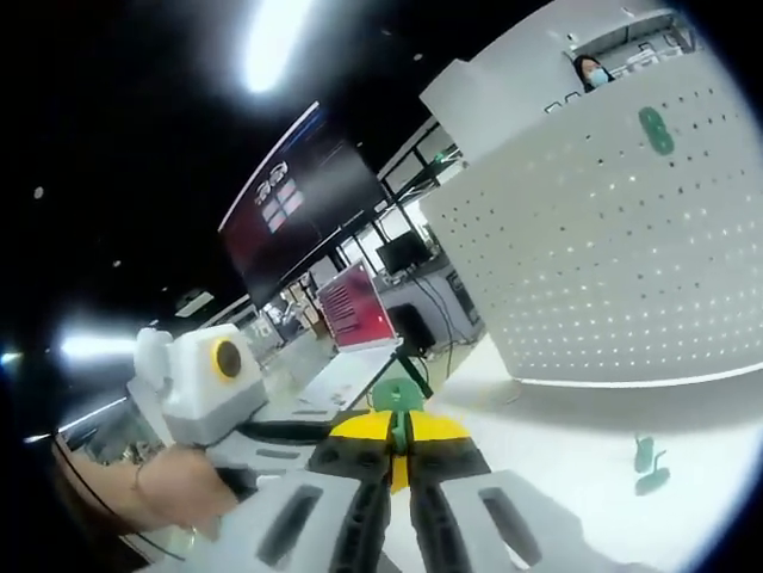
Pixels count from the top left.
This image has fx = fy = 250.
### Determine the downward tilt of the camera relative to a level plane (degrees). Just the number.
5

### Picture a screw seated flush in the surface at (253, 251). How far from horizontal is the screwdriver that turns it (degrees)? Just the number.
0

